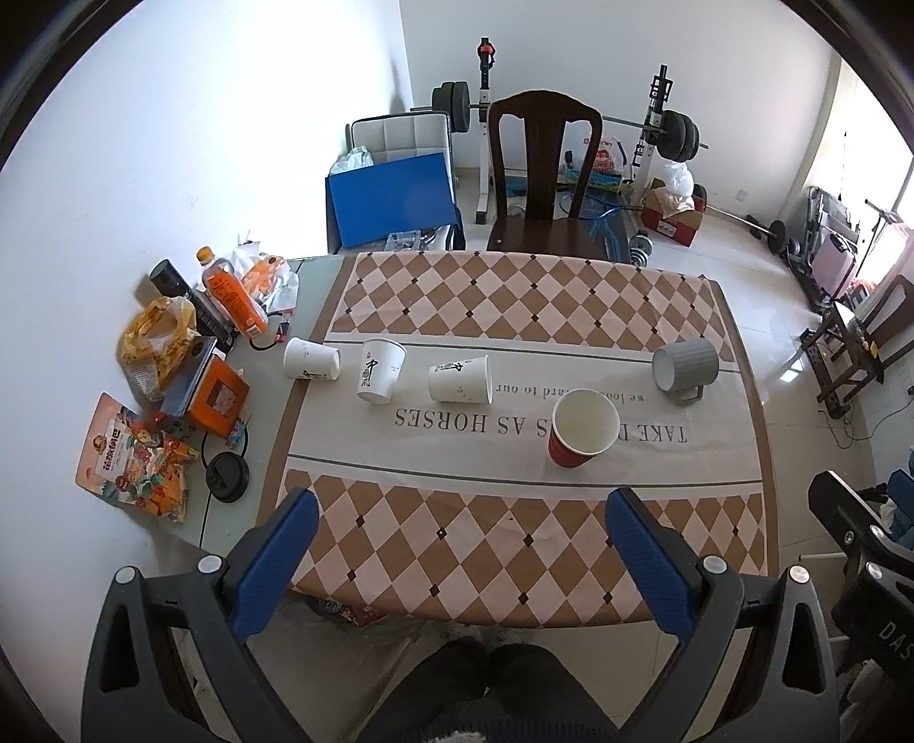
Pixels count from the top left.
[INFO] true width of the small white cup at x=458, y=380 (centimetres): 6.1
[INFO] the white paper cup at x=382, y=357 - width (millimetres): 61
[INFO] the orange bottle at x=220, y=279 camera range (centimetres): 50.7
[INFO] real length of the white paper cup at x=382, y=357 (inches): 3.9
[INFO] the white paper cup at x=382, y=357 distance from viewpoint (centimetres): 53.5
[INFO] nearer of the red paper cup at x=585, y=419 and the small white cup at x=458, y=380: red paper cup
